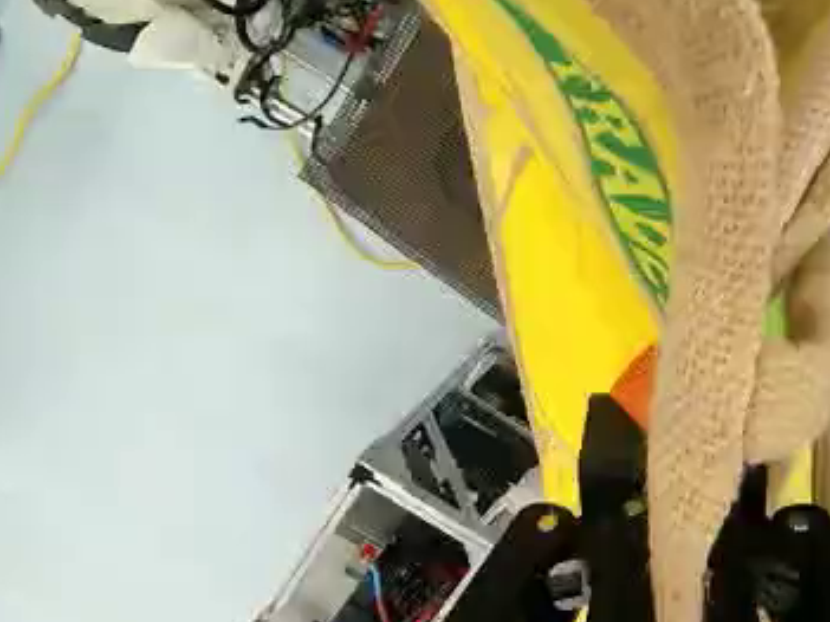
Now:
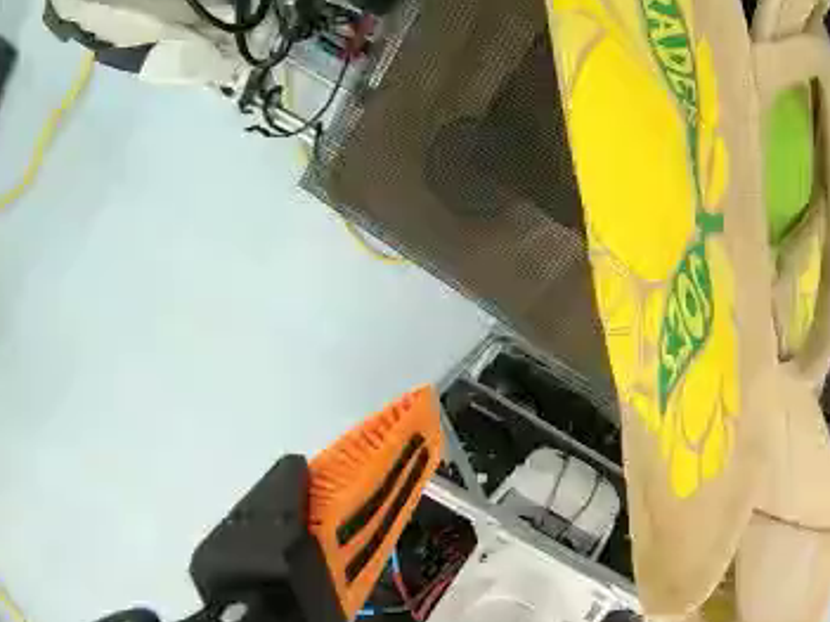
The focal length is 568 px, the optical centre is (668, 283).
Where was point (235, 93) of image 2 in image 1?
[230, 81]
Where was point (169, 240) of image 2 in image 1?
[148, 235]
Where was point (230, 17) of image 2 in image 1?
[231, 0]
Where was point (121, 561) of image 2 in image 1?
[79, 574]
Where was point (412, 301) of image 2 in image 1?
[403, 308]
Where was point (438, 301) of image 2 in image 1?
[430, 309]
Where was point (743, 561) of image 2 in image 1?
hidden
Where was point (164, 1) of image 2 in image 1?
out of view
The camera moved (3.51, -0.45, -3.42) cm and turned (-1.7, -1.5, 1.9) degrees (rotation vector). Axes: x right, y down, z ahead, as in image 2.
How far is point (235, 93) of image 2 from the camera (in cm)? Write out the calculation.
Same point in image 1: (230, 81)
Lens distortion: small
Without the rotation = (230, 81) rotated by (1.7, 1.5, -1.9) degrees = (242, 80)
Parallax in y = 80 - 93 = -13 px
Pixels from centre = 80 - 283 = -203 px
Depth = (focal length * move down - pixels from centre * move ahead) / parallax = (568 * (-0.45) - (-203) * (-3.42)) / (-13) = (-255.6 - 694.26) / (-13) = -949.86 / (-13) = 73.1 cm
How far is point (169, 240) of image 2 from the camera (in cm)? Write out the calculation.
Same point in image 1: (148, 235)
Lens distortion: small
Without the rotation = (148, 235) rotated by (1.7, 1.5, -1.9) degrees = (172, 236)
Parallax in y = 236 - 240 = -4 px, too small to triangulate
Depth by eye ≈ 121.2 cm
